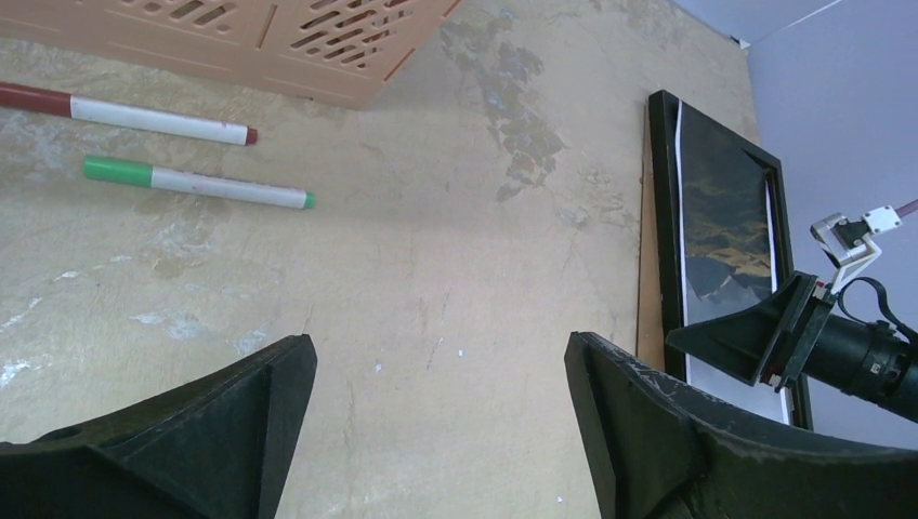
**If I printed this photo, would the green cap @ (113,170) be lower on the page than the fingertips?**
No.

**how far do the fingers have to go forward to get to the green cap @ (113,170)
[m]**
Around 0.125 m forward.

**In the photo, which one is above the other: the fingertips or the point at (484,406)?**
In the photo, the fingertips are above the point at (484,406).

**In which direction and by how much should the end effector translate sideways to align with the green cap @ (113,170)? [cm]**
Roughly 18.4 cm to the left.

